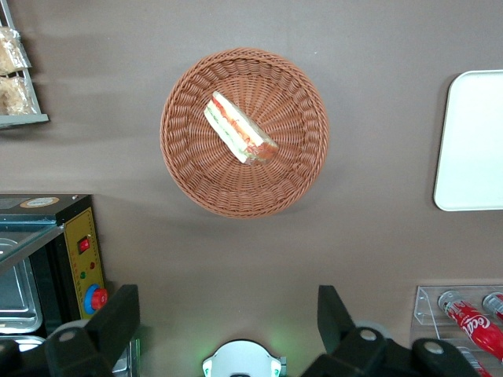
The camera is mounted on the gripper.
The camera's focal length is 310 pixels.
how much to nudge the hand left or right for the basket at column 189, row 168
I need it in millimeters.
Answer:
Left 108 millimeters
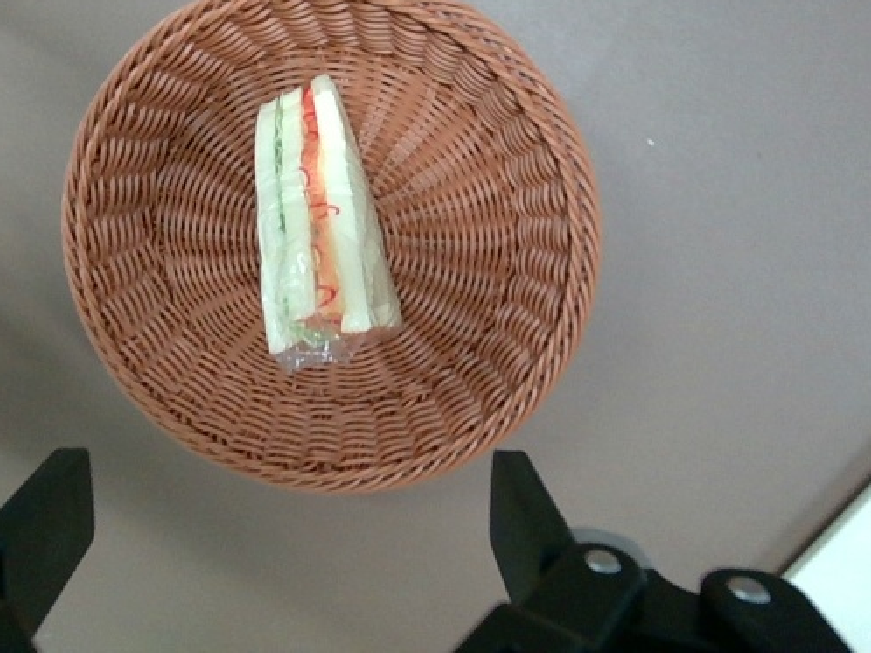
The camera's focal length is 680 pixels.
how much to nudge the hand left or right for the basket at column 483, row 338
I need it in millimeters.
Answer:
Right 97 millimeters
